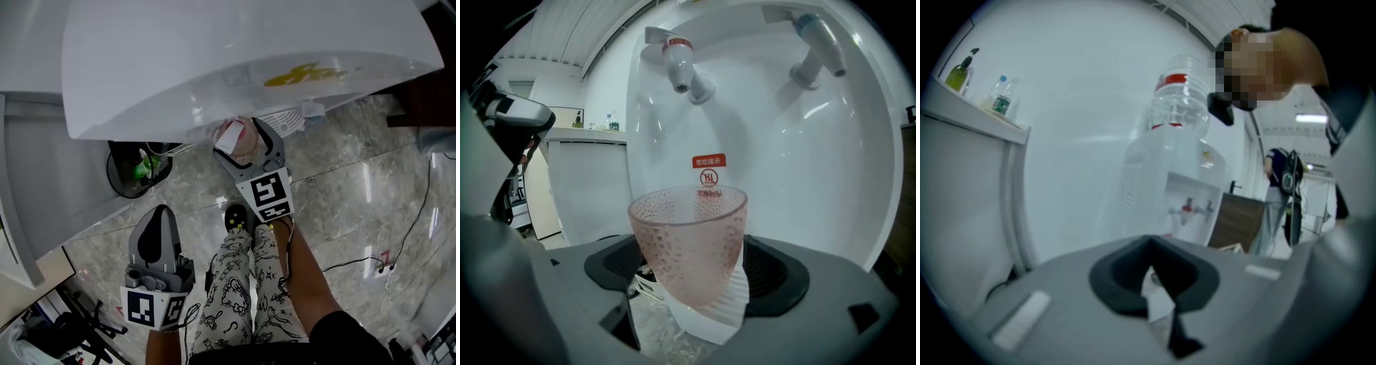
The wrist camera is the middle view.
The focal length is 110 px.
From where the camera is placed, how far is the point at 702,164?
10.6 cm

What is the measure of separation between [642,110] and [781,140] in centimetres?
14.9

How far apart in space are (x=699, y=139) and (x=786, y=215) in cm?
11.0

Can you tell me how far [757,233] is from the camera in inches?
3.47

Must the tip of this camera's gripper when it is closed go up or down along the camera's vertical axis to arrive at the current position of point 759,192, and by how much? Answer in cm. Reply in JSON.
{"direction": "up", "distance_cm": 4.4}

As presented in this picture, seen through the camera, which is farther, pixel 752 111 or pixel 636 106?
pixel 636 106

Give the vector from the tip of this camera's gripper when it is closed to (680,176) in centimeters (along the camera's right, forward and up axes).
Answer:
(-0.2, 1.3, 5.9)

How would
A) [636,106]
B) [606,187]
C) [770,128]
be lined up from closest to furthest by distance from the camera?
[770,128] → [636,106] → [606,187]

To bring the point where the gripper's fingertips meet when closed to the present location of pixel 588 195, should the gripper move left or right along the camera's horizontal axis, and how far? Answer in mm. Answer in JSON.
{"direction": "left", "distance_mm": 482}

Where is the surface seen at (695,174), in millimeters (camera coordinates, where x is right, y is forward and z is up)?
(7, 111, 8)

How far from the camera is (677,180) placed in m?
0.121

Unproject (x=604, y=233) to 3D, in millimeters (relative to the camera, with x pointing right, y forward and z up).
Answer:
(-470, 474, -289)

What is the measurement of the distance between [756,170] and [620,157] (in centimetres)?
65.7

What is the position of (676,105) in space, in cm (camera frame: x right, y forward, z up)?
(-1.5, 10.9, 9.0)

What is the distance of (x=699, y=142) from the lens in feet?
0.342

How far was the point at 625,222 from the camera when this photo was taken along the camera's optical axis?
1.942 feet

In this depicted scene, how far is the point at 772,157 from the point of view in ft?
0.246

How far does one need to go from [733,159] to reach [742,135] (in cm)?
2.2

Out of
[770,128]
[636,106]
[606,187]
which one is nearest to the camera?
[770,128]

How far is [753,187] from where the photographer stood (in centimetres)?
8.6

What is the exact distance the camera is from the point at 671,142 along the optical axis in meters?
0.118

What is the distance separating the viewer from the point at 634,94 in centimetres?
10.5

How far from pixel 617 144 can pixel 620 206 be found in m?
0.356

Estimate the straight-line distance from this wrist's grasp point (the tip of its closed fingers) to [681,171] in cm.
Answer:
6.6

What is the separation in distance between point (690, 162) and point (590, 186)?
57.4 centimetres

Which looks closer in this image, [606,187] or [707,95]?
[707,95]
